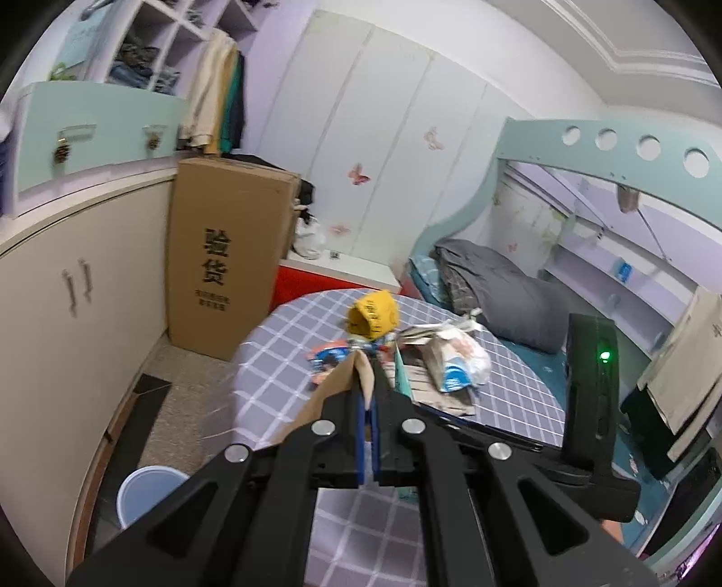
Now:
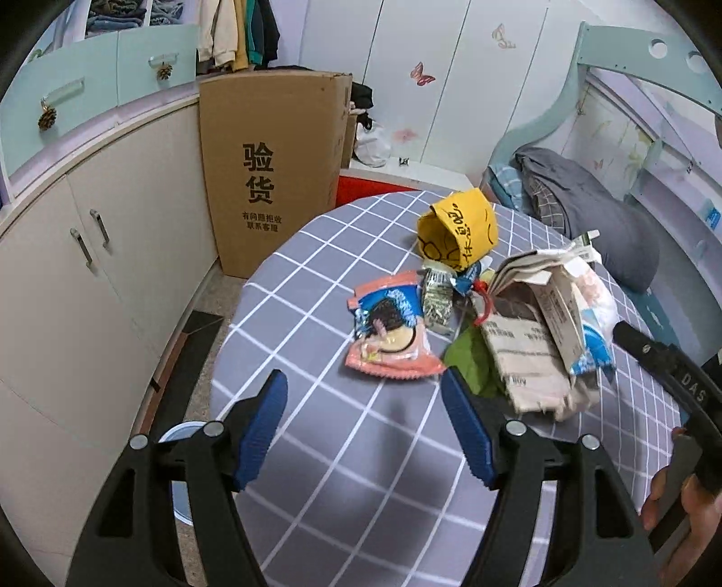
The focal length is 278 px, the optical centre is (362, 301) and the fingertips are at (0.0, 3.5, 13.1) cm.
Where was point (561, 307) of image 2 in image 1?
[434, 356]
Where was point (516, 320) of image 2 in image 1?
[406, 365]
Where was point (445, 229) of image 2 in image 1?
[362, 316]
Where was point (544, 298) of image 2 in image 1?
[426, 353]
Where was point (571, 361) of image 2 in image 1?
[440, 385]
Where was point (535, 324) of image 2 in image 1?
[419, 368]
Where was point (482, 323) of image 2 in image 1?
[381, 365]
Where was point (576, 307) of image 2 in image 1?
[441, 356]
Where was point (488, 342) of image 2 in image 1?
[386, 374]
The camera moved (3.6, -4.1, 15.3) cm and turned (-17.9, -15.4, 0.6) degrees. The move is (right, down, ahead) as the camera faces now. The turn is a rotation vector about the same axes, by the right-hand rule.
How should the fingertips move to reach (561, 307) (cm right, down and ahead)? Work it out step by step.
Match in image 1: (434, 356)
Lens distortion: too large to triangulate
Depth: about 17.7 cm
Right of the camera: about 15.6 cm
Down from the camera: about 0.4 cm
From the fingertips = (right, down, depth) - fingertips = (15.6, 0.4, 17.7) - (0.0, 3.5, 13.1) = (15.6, -3.1, 4.6) cm
Between the fingers? no
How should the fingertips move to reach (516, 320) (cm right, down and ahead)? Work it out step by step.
Match in image 1: (406, 365)
Lens distortion: large, but it mostly cancels out here
Without the rotation = (406, 365) rotated by (17.9, 15.4, -0.6) degrees = (487, 277)
Parallax in y = 277 - 320 = -43 px
Pixels from centre = 277 - 301 = -24 px
Depth = (focal length * move down - pixels from centre * move ahead) / parallax = (278 * (-4.1) - (-24) * 15.3) / (-43) = (-1139.8 - (-367.2)) / (-43) = -772.6 / (-43) = 18.0 cm
Right of the camera: about 11.2 cm
Down from the camera: about 1.4 cm
From the fingertips = (right, down, depth) - fingertips = (11.2, 1.4, 18.0) - (0.0, 3.5, 13.1) = (11.2, -2.1, 4.9) cm
Between the fingers? no
